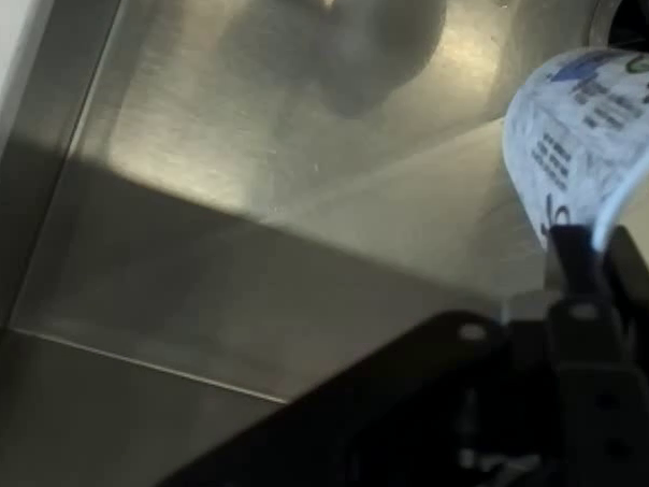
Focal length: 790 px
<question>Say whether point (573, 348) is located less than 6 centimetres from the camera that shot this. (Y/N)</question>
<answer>N</answer>
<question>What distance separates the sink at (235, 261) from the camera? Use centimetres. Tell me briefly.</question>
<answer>Roughly 44 centimetres.</answer>
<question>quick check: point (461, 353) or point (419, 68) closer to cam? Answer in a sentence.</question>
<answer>Point (461, 353) is the nearer one.</answer>
